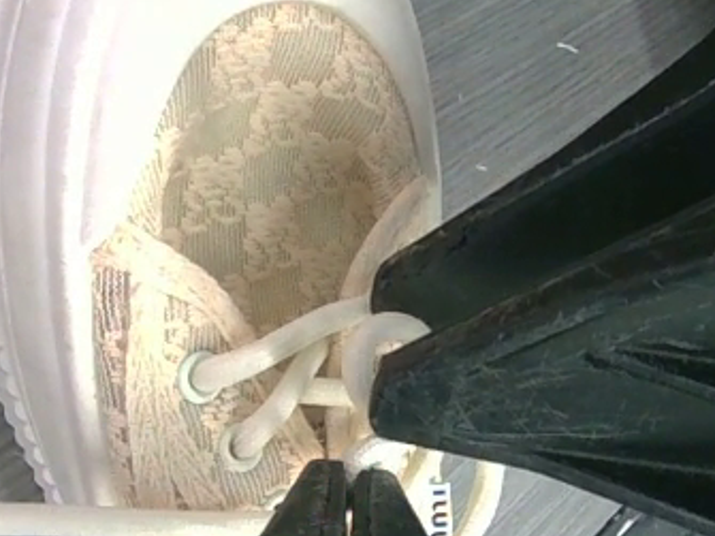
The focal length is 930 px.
1. What's the camera depth reading for point (48, 443)? No need to be exact.
Close to 16 centimetres.
2. What is the direct line distance between point (139, 263) and point (48, 443)? No need to be exact.
~4 centimetres
3. Which is closer to where the photo was taken from, point (662, 24) or point (92, 144)?
Point (92, 144), I think.
4. is point (139, 263) further away than 11 centimetres from cam
Write 1 for yes and 0 for no.
1
